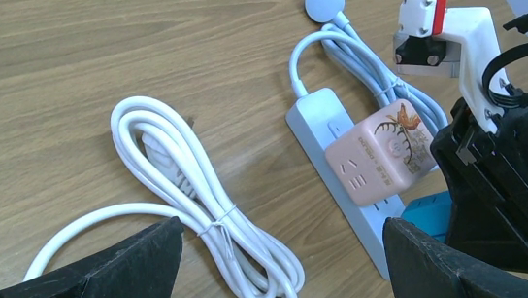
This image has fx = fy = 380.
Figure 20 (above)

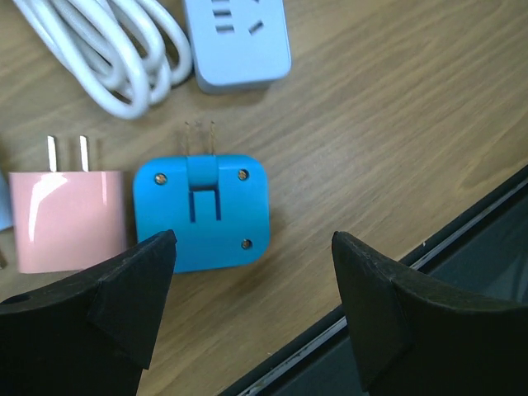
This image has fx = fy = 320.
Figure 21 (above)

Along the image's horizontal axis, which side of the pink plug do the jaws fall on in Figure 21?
right
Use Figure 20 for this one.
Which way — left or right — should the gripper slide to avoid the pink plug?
left
